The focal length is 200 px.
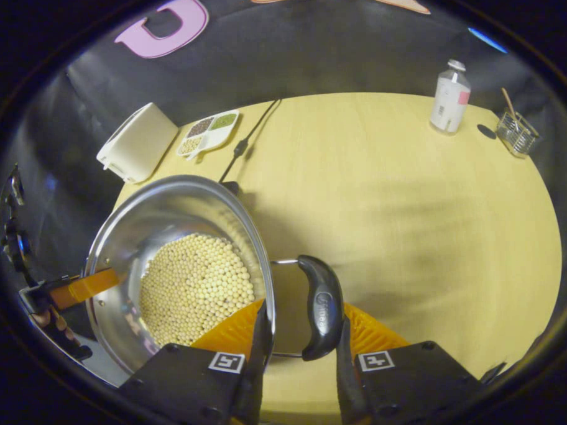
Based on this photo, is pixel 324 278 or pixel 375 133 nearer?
pixel 324 278

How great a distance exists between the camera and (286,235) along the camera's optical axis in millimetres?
213

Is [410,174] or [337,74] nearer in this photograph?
[410,174]

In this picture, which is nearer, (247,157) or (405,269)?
(405,269)

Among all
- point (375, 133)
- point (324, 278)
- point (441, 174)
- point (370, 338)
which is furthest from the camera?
point (375, 133)

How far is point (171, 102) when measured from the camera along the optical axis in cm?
41.2

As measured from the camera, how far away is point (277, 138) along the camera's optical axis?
0.959 ft

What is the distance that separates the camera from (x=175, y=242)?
227mm

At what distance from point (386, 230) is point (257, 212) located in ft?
0.487

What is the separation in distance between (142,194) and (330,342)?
0.237m

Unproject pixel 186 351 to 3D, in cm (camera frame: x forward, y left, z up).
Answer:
(6.0, 4.5, -6.9)

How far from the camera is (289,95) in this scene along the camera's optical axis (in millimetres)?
405

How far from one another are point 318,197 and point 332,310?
150 mm

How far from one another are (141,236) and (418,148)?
0.405 meters

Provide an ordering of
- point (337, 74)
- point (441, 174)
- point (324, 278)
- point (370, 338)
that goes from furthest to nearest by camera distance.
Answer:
point (337, 74) → point (441, 174) → point (324, 278) → point (370, 338)

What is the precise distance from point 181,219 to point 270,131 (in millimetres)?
211

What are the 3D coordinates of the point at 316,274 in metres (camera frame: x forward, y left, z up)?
(0.114, -0.020, -0.043)

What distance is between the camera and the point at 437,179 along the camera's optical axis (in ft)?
0.618

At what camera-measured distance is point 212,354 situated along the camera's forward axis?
6.1cm

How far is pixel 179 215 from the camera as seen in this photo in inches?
8.28

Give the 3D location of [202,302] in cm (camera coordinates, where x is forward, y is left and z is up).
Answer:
(18.3, 9.1, -11.0)

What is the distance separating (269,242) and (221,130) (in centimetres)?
27.6

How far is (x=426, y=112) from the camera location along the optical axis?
0.256 m
